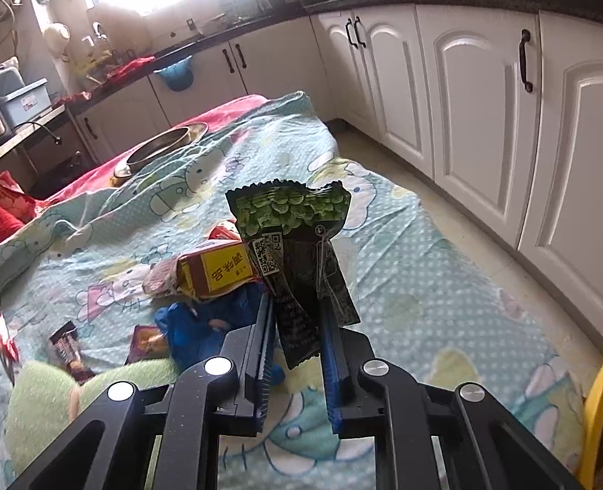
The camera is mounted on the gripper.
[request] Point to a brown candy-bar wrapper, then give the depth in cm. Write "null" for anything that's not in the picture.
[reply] x=65, y=348, 21.0 cm
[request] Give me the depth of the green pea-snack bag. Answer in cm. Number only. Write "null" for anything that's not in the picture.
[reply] 11.9
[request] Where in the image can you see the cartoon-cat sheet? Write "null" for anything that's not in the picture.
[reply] x=427, y=281
